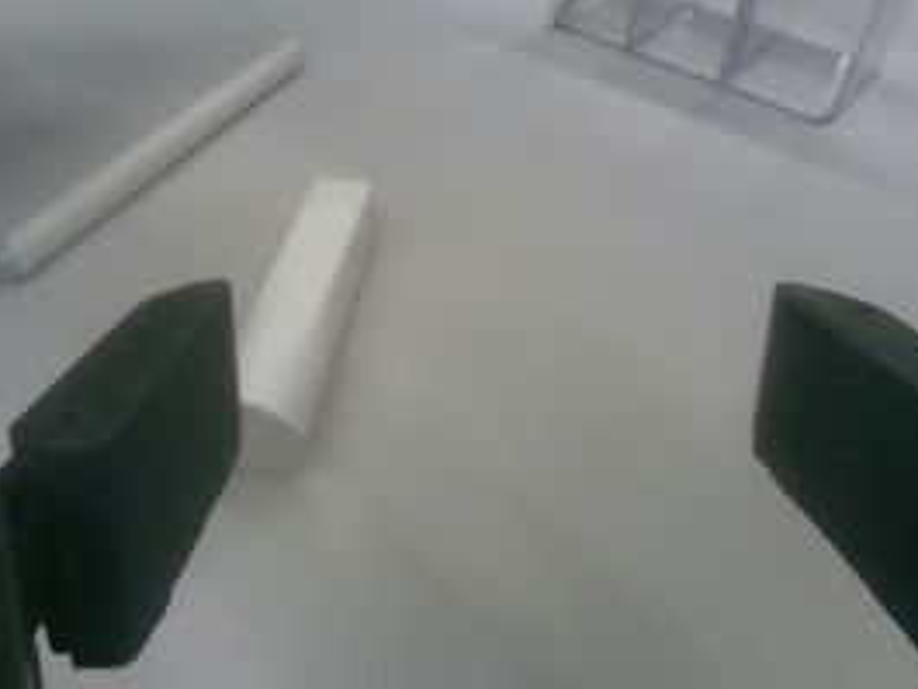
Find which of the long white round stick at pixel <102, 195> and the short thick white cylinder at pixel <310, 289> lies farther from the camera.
long white round stick
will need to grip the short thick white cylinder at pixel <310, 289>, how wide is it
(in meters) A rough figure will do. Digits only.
0.02
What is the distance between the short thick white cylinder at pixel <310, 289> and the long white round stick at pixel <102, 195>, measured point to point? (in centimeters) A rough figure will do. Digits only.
9
